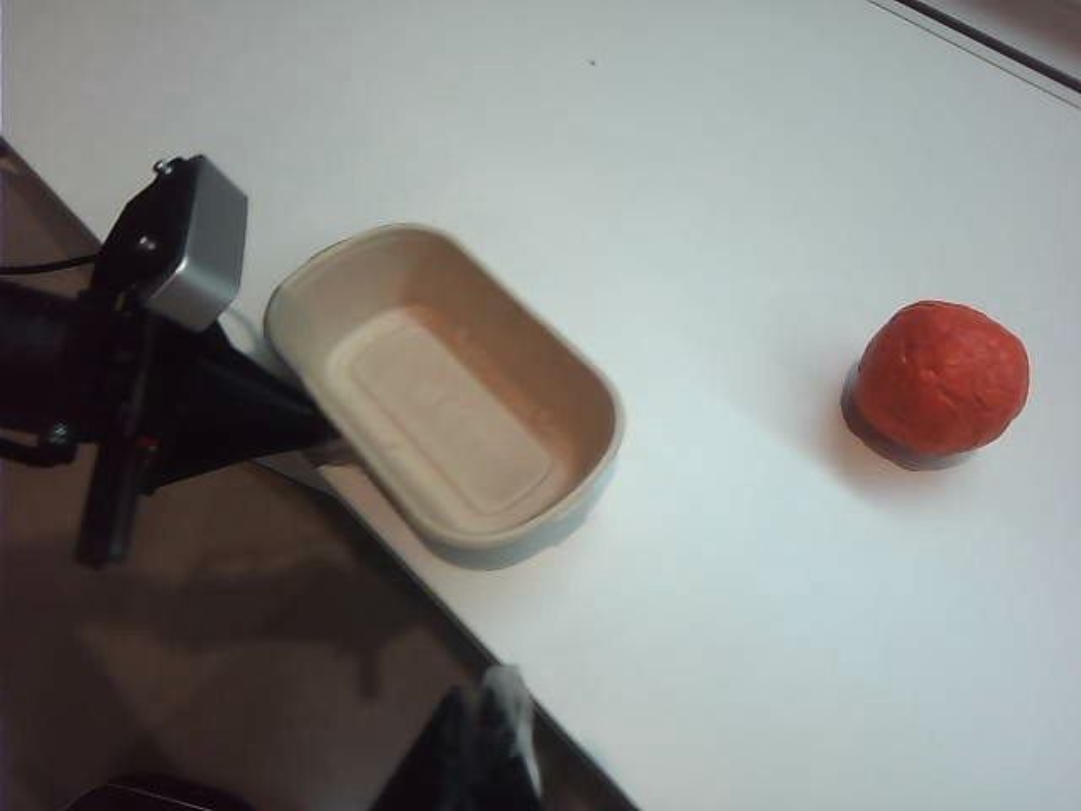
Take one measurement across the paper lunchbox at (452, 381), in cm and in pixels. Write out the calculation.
Real size ≈ 11.4 cm
Edge pixels: (359, 456), (535, 316)
Size in the image = √((535 − 359)² + (456 − 316)²) = 225 px
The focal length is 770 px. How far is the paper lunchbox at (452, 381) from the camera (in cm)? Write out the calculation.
Distance = focal length × real size / size in the image = 770 × 11.4 / 225 = 39.0 cm
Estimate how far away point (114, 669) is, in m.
1.068
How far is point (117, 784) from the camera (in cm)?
98.7
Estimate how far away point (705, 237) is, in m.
0.479
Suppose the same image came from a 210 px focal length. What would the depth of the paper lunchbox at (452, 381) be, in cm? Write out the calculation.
Distance = focal length × real size / size in the image = 210 × 11.4 / 225 = 10.6 cm
